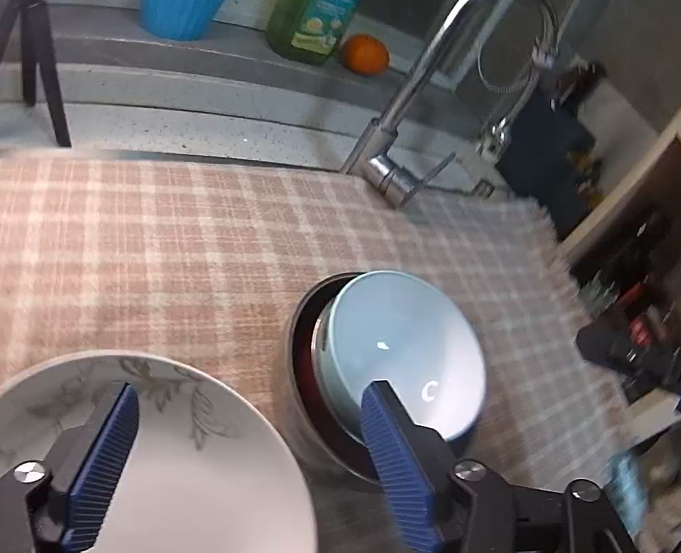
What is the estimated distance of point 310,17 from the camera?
465mm

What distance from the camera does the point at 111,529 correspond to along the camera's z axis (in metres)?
0.172

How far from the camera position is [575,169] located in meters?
0.640

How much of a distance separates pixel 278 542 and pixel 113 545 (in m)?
0.089

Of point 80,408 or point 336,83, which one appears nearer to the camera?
point 80,408

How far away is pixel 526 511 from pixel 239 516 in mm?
183

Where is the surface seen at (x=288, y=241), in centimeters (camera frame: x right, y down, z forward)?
(-4.6, -3.1, 37.6)

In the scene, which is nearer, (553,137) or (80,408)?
(80,408)

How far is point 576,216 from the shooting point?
0.635m

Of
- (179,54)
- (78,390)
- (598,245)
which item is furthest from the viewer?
(598,245)

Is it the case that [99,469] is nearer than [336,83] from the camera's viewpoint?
Yes

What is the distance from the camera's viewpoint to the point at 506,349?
455mm

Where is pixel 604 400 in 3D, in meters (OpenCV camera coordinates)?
(0.412, 0.180, 0.533)

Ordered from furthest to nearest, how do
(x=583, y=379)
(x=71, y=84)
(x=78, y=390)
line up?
(x=583, y=379) > (x=71, y=84) > (x=78, y=390)

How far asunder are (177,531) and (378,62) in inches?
24.27

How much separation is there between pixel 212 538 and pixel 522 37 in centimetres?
84.6

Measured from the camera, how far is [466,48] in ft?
2.375

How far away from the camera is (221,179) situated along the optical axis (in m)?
0.388

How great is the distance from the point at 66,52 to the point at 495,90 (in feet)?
2.313

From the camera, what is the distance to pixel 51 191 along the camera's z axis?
0.281 metres

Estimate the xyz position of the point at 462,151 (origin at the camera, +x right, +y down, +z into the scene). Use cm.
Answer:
(24.2, -23.5, 77.0)

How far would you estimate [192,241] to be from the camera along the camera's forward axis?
1.061 feet

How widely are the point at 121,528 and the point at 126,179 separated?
28.3cm
